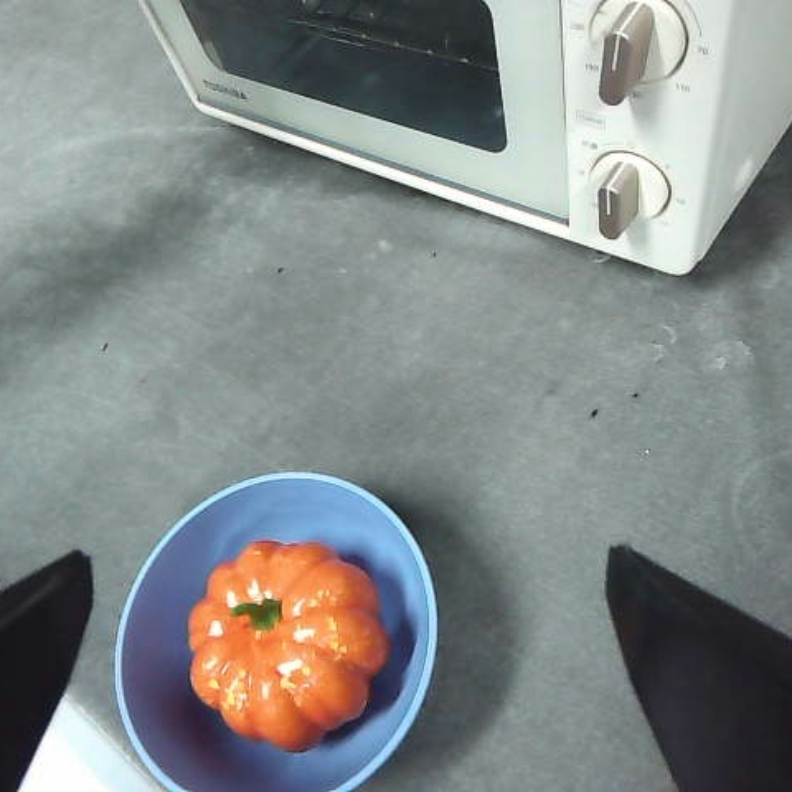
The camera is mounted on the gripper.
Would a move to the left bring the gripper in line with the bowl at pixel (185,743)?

yes

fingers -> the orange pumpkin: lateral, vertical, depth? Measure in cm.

left 2.4, down 12.2 and forward 13.4

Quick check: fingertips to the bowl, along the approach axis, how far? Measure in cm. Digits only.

12.8

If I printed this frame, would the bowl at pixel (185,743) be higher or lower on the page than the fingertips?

lower

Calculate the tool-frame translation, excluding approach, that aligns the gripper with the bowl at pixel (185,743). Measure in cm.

left 6.6 and down 17.0

